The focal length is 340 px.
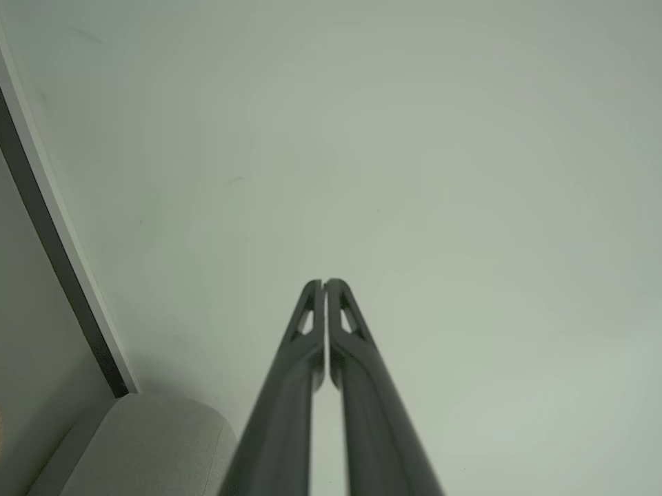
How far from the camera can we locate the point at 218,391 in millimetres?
797

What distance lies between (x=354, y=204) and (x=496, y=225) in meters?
0.253

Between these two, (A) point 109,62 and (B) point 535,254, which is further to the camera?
(B) point 535,254

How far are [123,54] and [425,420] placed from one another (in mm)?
977

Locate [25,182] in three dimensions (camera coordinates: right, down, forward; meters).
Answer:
(-0.513, -0.112, 0.535)

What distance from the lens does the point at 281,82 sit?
48.8 cm

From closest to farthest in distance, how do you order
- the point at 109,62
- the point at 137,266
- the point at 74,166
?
1. the point at 109,62
2. the point at 74,166
3. the point at 137,266

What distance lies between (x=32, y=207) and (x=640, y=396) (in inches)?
53.98

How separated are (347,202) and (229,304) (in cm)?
31.7

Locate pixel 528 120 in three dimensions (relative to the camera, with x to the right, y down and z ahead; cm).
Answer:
(29.7, -19.2, 51.9)

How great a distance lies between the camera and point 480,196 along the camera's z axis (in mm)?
576

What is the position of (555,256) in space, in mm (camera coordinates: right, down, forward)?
(412, 16, 628)

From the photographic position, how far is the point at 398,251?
2.046 ft

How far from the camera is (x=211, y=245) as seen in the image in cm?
60.9

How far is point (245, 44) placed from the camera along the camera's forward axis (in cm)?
46.3

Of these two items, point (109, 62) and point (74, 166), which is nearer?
point (109, 62)

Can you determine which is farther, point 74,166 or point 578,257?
point 578,257

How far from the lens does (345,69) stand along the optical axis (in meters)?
0.482

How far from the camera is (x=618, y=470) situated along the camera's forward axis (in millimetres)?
954

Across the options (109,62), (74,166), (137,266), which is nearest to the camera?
(109,62)

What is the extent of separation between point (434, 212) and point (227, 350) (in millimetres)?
520

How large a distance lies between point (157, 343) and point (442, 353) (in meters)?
0.631

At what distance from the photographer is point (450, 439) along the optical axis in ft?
2.941
